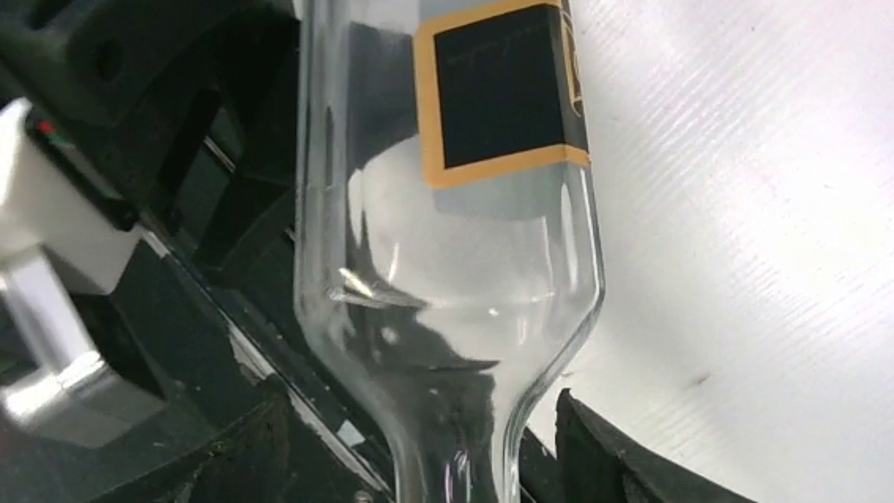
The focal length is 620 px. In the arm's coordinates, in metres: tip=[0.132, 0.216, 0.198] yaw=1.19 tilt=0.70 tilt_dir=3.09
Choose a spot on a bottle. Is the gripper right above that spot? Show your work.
Bottle: at (450, 265)
Going straight down, the gripper lands at: (420, 410)
Error right in the image ≈ 0.011 m
Error up in the image ≈ 0.037 m
Image right, in the arm's axes = (cos(yaw), sin(yaw)) = (cos(1.19), sin(1.19)) = (0.372, 0.928)
Image up, in the arm's axes = (-sin(yaw), cos(yaw)) = (-0.928, 0.372)
Move = error right * image right + error up * image up = 0.011 * (0.372, 0.928) + 0.037 * (-0.928, 0.372) = (-0.030, 0.024) m
New position = tip + move = (0.132, 0.216) + (-0.030, 0.024) = (0.102, 0.240) m
Distance to move = sqrt((-0.030)^2 + 0.024^2) = 0.038 m
Lined up (within 0.02 m)? 0.038 >= 0.02, so no
